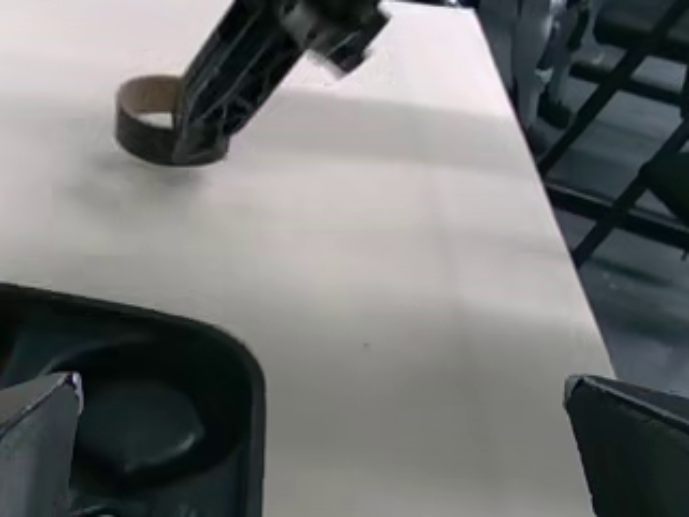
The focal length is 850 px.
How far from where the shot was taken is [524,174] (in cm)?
44.3

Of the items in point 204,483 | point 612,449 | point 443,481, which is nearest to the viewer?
point 612,449

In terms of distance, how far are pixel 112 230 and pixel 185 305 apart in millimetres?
54

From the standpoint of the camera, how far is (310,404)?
264 mm

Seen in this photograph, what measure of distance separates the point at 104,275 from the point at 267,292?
0.060m

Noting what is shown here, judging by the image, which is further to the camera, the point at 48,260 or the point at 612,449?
the point at 48,260

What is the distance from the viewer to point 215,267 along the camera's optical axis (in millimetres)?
319

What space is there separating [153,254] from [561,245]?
7.16 inches

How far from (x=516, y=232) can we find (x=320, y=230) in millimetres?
93

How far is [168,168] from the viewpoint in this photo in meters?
0.378

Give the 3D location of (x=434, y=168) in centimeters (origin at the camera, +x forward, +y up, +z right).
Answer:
(42.8, 4.3, 4.3)

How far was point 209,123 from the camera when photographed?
369mm

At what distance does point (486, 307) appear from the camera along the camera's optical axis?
33.3 cm

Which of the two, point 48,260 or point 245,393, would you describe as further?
point 48,260

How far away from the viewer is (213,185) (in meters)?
0.370

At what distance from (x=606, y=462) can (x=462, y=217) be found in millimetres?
300

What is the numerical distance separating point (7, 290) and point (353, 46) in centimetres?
14.6

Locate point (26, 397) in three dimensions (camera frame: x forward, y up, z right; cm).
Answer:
(8.5, -1.5, -3.3)

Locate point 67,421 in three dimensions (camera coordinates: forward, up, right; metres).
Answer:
(0.095, -0.019, -0.032)

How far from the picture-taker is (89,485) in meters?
0.203

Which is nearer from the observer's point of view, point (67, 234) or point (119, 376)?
point (119, 376)

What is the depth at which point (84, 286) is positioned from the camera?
11.59 inches

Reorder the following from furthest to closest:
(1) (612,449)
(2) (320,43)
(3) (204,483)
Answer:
(2) (320,43) > (3) (204,483) > (1) (612,449)
